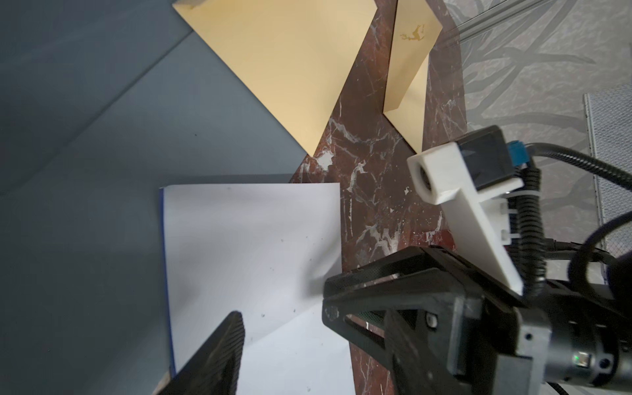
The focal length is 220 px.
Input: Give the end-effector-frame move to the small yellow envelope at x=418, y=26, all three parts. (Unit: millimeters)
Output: Looks like 133 mm right, 141 mm up and 283 mm forward.
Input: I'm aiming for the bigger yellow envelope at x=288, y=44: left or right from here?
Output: Left, I think.
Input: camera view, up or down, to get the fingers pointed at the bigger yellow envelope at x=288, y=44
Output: Nudge it up.
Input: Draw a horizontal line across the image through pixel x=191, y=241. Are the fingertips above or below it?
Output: In the image, the fingertips are below pixel x=191, y=241.
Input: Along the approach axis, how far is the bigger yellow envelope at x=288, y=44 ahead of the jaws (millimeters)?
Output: Close to 129 mm.
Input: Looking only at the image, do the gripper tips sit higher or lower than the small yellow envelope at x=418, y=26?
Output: The gripper tips are lower in the image.
